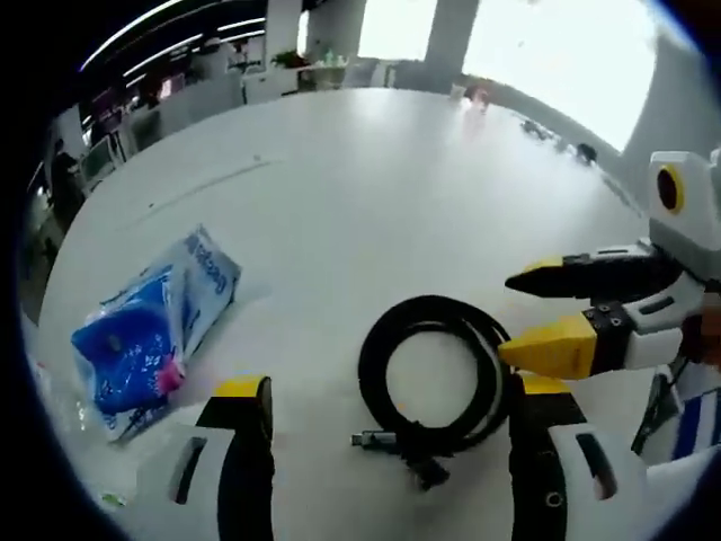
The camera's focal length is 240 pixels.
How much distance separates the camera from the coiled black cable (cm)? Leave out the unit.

16.1

